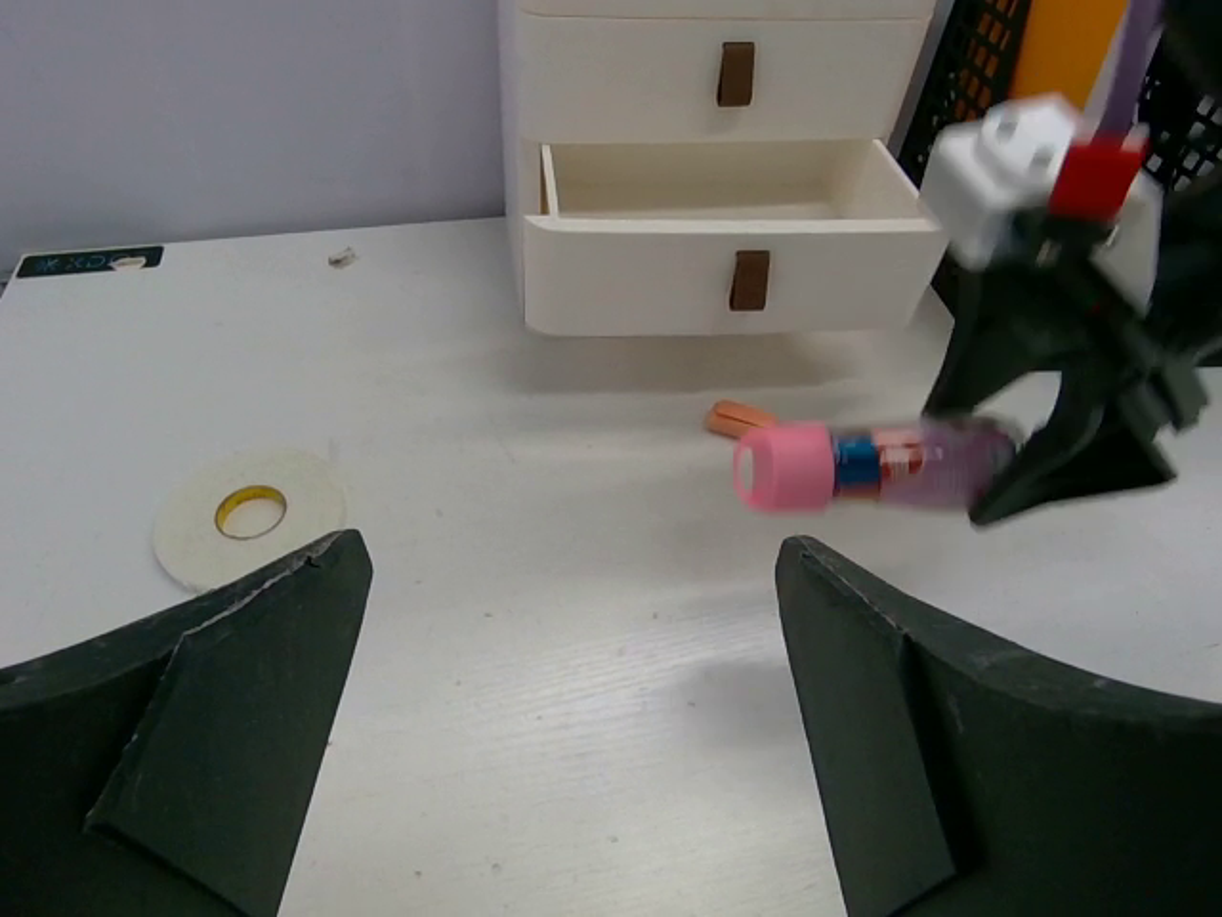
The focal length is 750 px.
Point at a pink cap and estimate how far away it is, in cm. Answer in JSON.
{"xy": [791, 476], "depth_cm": 33.6}
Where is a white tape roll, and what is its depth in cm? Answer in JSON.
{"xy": [205, 558], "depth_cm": 43.3}
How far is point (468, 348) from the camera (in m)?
0.58
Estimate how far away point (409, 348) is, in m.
0.58
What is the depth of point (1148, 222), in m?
0.25
